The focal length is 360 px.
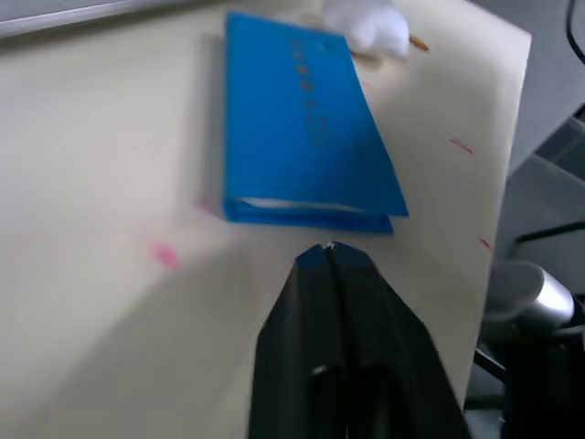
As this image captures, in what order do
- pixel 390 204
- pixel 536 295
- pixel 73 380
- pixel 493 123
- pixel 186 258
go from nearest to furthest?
pixel 73 380
pixel 186 258
pixel 390 204
pixel 493 123
pixel 536 295

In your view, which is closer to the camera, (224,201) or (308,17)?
(224,201)

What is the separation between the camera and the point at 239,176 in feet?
0.490

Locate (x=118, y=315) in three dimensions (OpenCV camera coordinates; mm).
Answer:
(-56, 30, 114)

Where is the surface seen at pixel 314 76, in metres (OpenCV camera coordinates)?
(0.012, -0.085, 0.213)

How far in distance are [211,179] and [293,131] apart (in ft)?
0.151

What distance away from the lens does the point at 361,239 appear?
164 millimetres

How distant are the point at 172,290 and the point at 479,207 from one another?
18.0cm

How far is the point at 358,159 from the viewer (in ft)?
0.575

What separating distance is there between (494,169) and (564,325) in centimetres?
26.8

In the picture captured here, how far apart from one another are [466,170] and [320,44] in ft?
0.423

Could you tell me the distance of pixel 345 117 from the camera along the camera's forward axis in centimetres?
19.4

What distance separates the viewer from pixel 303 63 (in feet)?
0.717

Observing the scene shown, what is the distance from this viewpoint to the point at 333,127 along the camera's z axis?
184mm

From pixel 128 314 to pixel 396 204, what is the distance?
4.69 inches

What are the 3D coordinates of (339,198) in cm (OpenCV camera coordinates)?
(2.0, -0.9, 15.7)

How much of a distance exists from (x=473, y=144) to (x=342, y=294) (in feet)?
0.779

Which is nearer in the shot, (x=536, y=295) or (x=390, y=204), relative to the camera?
(x=390, y=204)

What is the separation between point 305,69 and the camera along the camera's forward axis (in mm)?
214

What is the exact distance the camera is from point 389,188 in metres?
0.171

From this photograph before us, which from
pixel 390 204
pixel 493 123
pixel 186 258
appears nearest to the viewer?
pixel 186 258

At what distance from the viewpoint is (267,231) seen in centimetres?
15.2

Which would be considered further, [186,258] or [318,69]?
[318,69]
